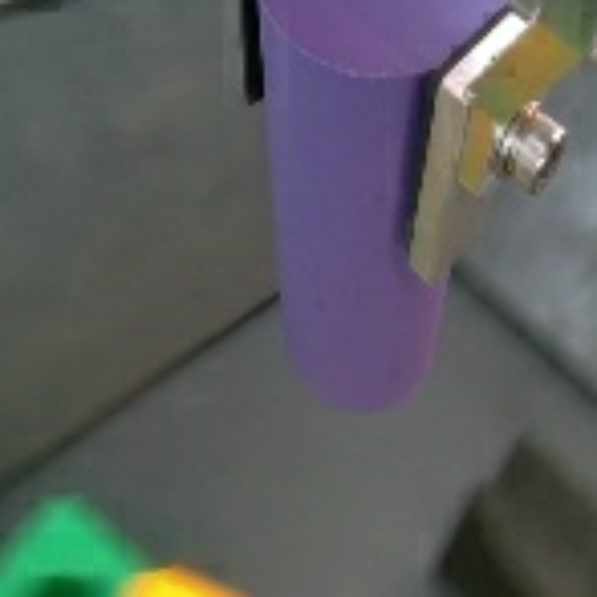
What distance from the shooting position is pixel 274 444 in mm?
463

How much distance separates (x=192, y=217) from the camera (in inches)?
19.38

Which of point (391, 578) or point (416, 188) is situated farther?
point (391, 578)

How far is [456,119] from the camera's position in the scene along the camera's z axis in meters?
0.108

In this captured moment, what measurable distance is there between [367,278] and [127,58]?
0.367 m

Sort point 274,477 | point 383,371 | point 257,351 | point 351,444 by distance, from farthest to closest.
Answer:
1. point 257,351
2. point 351,444
3. point 274,477
4. point 383,371

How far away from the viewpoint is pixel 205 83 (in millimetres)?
502

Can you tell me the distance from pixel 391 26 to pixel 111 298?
0.366 meters

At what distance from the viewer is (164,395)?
46.9cm

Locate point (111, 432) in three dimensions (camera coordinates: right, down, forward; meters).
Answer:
(-0.128, 0.069, 0.441)

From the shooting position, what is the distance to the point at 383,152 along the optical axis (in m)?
0.122

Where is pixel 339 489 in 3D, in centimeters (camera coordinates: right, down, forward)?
(2.9, 10.1, 45.1)

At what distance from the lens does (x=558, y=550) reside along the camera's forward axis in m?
0.444

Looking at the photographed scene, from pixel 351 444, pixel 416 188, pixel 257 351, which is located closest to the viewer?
pixel 416 188

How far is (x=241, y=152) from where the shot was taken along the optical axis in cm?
52.3

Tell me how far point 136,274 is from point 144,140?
0.075m

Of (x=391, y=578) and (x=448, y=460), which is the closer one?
(x=391, y=578)

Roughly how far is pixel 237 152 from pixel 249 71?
38.2cm

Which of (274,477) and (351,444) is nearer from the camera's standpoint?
(274,477)

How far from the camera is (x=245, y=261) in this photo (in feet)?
1.718

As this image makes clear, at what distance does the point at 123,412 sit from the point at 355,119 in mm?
372

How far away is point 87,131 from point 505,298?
15.03 inches

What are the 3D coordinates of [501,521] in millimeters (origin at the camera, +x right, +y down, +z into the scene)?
(145, 119, 453)
